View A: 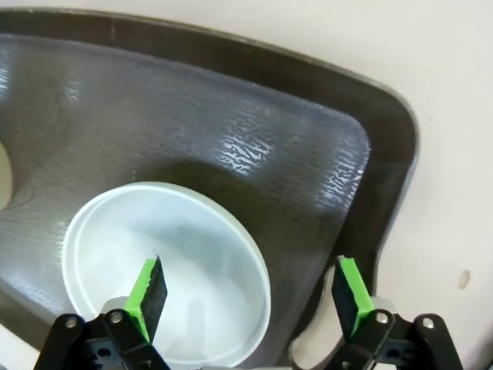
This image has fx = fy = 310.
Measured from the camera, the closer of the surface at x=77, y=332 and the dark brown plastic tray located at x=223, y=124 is the surface at x=77, y=332.
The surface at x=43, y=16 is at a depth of 15 cm.
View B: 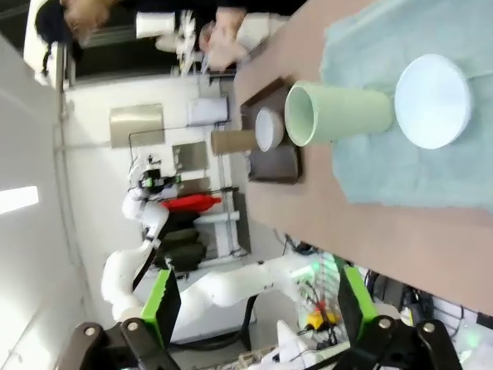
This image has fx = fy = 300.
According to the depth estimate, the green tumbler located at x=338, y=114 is 39 cm from the camera.
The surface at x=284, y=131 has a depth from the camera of 82 cm.
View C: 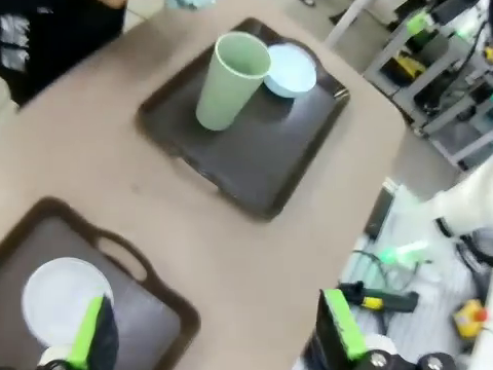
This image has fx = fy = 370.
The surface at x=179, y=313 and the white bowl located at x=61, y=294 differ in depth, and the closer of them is the white bowl located at x=61, y=294.
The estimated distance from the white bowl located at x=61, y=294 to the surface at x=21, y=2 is 44 cm.
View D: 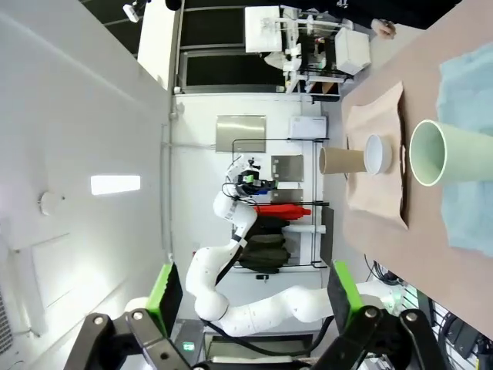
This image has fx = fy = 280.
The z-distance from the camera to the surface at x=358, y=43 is 245 cm.
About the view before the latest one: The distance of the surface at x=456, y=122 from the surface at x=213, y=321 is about 275 cm.
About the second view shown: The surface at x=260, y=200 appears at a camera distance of 109 cm.
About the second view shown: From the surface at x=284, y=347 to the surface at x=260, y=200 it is 66 cm.
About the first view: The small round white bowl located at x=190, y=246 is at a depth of 18 cm.
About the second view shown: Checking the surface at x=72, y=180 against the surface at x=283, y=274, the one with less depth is the surface at x=283, y=274.
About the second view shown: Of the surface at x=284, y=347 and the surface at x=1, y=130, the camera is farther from the surface at x=1, y=130.
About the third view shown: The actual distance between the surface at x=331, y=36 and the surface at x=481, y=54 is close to 93 cm.
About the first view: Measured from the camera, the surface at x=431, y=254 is 18 cm away.
